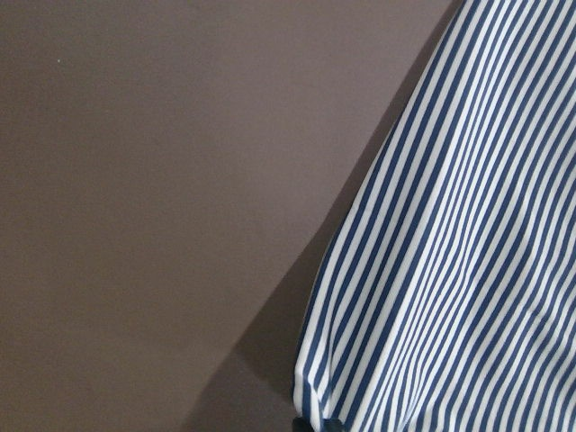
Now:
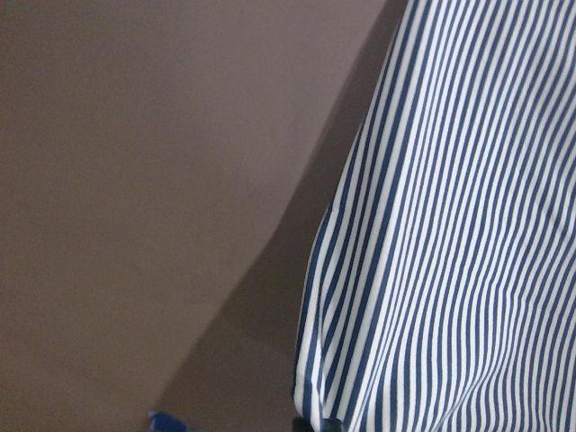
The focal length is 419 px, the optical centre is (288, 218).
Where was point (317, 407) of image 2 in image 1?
moved
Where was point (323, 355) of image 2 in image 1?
moved
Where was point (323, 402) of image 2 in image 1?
moved
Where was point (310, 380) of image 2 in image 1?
moved
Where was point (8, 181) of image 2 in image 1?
out of view
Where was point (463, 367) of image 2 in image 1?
out of view
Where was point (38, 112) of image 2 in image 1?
out of view
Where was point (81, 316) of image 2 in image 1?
out of view
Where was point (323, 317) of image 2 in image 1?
moved
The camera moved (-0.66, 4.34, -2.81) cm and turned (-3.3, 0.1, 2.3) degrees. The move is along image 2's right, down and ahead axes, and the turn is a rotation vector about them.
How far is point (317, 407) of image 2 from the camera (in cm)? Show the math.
Same point in image 1: it moved, so can't triangulate
Depth ≈ 16.3 cm
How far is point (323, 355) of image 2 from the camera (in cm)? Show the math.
Same point in image 1: it moved, so can't triangulate
Depth ≈ 18.2 cm
